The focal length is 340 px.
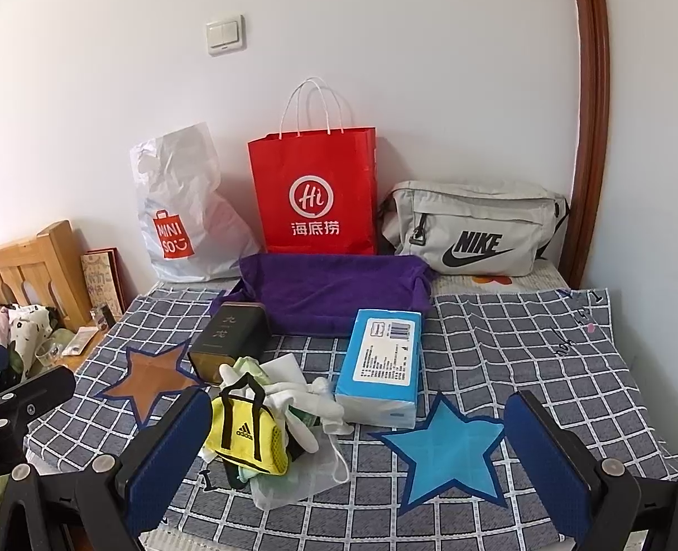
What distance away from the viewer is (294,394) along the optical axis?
0.327 m

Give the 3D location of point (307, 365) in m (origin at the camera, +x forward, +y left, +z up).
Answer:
(0.476, 0.045, -0.128)

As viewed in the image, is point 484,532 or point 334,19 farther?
point 334,19

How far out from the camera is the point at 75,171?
0.789 meters

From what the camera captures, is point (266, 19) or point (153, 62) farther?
point (153, 62)

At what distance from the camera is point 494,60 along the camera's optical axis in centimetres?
57.1

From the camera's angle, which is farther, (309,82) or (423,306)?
(309,82)

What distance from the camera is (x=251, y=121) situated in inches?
27.51

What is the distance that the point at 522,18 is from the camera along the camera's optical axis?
1.665ft

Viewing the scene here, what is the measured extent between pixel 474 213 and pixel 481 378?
13.03 inches

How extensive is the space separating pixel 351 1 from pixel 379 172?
1.302ft

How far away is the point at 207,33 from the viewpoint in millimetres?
592

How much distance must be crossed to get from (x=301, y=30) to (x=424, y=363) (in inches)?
26.89

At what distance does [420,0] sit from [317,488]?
845 millimetres

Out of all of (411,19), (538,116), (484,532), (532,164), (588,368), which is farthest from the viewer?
(532,164)

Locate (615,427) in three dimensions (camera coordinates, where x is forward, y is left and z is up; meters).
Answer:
(0.299, -0.349, -0.189)

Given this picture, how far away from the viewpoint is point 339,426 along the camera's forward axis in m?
0.355

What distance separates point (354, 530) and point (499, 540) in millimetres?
143

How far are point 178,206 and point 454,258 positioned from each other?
535 mm

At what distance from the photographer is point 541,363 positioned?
16.46 inches

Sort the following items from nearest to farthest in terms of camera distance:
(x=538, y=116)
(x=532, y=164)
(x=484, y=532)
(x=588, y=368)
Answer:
(x=484, y=532) < (x=588, y=368) < (x=538, y=116) < (x=532, y=164)

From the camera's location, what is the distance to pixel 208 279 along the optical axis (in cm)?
68.9

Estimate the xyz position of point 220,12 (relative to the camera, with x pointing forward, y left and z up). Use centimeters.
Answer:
(57.3, 27.6, 59.3)
